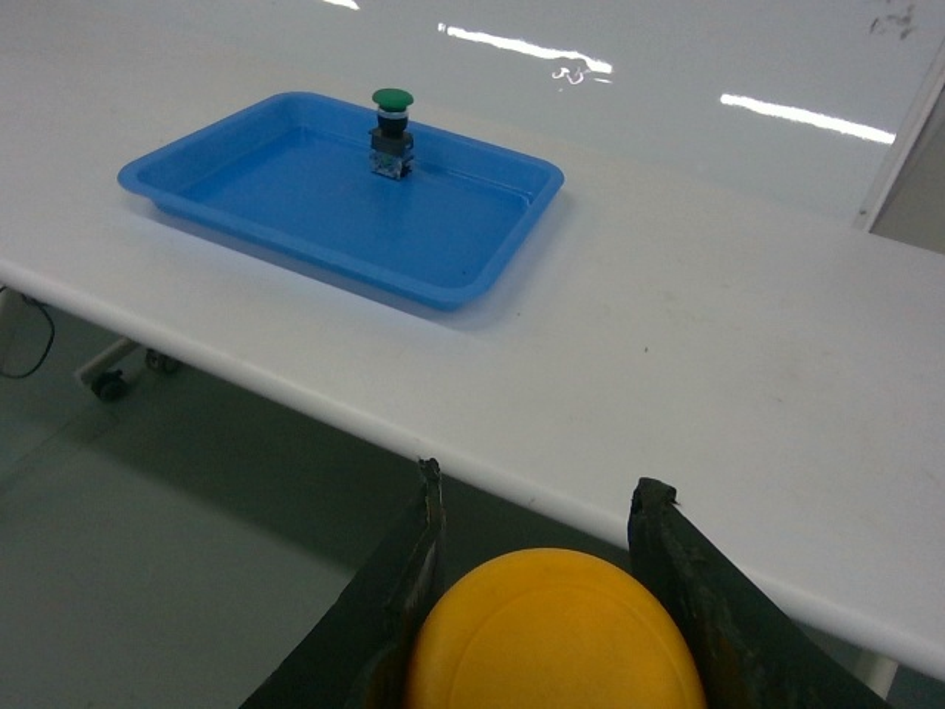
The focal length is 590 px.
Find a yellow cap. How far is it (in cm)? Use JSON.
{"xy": [547, 628], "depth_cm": 6.9}
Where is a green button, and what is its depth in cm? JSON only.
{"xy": [392, 99], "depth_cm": 53.4}
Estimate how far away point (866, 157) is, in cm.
64.1
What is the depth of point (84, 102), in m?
0.63
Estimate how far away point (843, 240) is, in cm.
62.3
